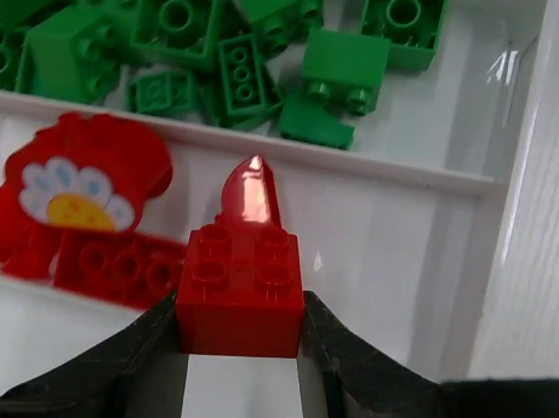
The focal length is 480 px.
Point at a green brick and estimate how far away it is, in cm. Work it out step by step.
Location: (405, 9)
Opposite edges: (364, 9), (441, 25)
Apparent size = √((441 - 364)² + (25 - 9)²) = 79 px
True size ≈ 3.2 cm
Depth = focal length × true size / apparent size = 480 × 3.2 / 79 = 19.4 cm
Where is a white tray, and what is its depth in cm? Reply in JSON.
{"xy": [421, 196], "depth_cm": 20.6}
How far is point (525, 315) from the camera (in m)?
0.201
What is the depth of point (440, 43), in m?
0.204
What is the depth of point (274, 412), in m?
0.216
